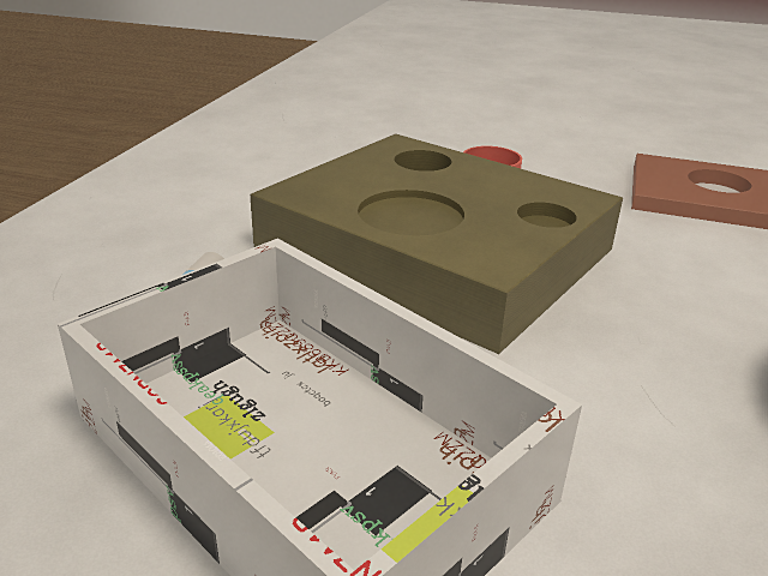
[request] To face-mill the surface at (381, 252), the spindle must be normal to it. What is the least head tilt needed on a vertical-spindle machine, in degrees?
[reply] 89
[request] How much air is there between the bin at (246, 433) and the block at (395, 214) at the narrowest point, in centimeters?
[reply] 4.0
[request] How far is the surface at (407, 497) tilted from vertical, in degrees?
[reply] 90
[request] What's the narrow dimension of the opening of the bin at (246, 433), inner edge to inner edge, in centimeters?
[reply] 8.2
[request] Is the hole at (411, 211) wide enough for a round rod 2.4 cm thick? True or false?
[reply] true
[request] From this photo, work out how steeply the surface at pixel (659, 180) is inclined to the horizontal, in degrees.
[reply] 0
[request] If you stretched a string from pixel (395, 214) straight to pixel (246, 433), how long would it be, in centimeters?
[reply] 14.6
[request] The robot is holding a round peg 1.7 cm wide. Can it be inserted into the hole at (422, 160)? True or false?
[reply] true
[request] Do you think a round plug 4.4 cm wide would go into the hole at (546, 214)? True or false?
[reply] false
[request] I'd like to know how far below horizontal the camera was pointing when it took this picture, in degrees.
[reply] 31
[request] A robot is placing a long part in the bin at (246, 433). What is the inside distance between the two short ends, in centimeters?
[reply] 13.4
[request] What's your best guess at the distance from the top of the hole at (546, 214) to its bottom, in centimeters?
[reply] 0.7
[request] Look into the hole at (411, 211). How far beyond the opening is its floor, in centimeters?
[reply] 0.4
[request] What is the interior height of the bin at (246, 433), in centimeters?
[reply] 3.6
